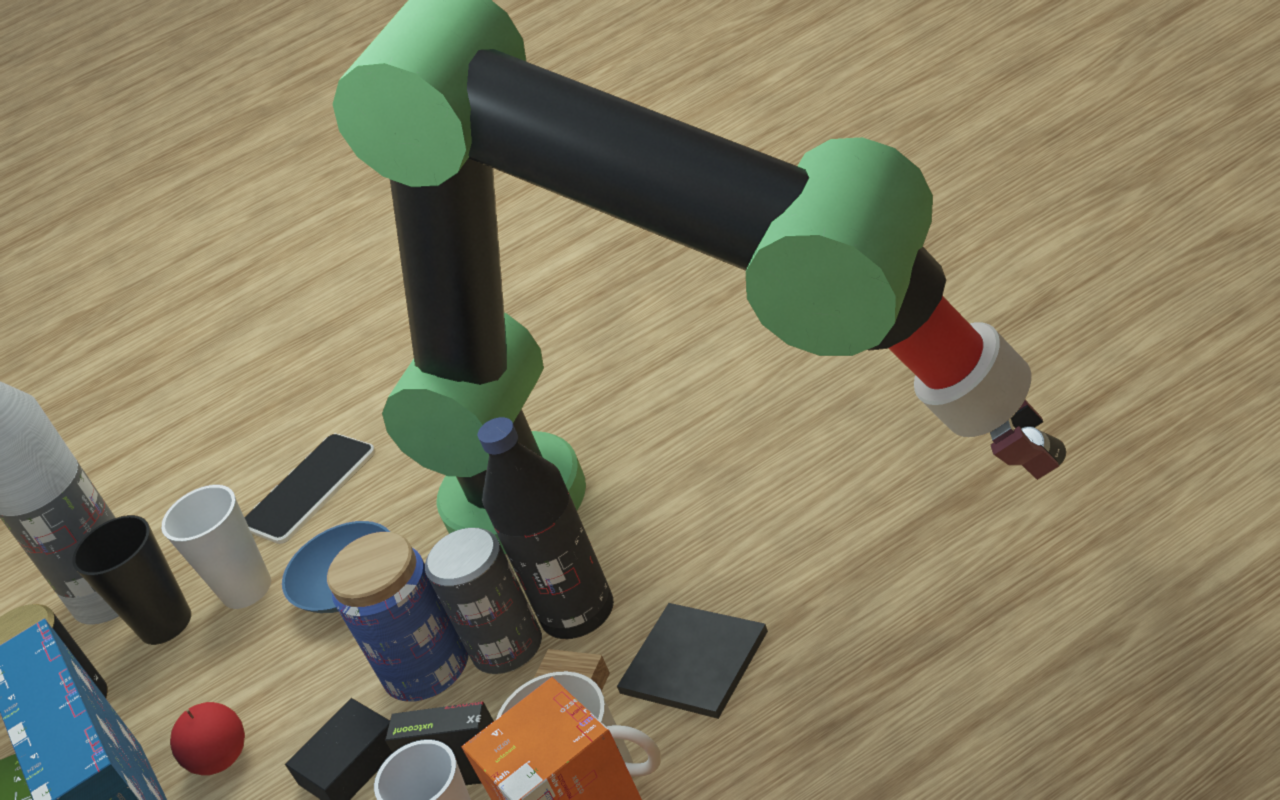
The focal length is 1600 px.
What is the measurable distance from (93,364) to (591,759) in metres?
1.210

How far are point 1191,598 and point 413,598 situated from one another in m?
0.623

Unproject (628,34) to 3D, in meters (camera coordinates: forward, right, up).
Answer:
(2.278, -0.016, 0.520)

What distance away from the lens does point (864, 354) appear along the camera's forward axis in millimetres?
1582

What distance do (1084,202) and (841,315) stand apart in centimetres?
65.7

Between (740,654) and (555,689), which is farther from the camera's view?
(740,654)

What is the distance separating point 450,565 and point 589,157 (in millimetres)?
377

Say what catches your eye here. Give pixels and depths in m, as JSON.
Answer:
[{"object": "box", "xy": [342, 753], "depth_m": 1.330}, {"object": "bottle", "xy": [543, 535], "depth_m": 1.322}]

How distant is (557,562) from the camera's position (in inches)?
52.87

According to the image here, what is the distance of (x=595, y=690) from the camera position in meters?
1.239

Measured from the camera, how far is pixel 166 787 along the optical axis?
1401 millimetres

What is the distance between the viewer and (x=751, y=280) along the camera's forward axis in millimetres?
1124

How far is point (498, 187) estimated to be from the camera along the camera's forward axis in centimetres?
204.7

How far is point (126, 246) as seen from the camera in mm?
2218

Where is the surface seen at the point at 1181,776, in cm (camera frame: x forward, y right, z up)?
(112.7, 38.1, -26.5)

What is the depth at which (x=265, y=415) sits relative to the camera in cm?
180.1

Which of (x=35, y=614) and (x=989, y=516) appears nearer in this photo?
(x=989, y=516)
